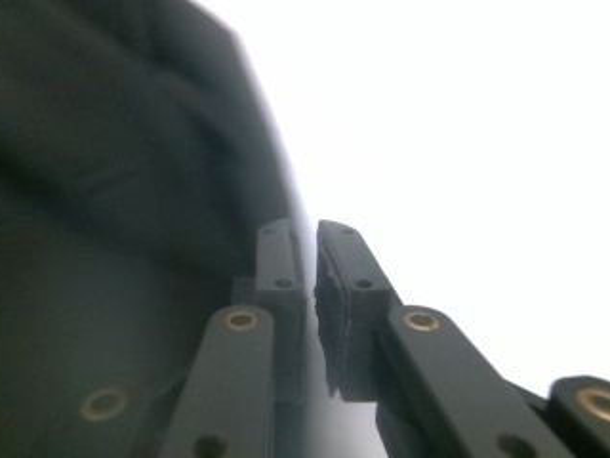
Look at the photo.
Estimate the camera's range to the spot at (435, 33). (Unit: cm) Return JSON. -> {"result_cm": 19.6}
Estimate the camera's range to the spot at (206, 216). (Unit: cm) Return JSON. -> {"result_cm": 16.2}
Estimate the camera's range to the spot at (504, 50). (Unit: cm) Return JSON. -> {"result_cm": 19.4}
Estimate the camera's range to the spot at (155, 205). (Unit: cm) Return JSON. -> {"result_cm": 16.3}
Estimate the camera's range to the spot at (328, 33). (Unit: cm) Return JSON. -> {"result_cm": 19.2}
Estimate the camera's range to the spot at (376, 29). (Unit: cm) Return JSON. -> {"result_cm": 19.5}
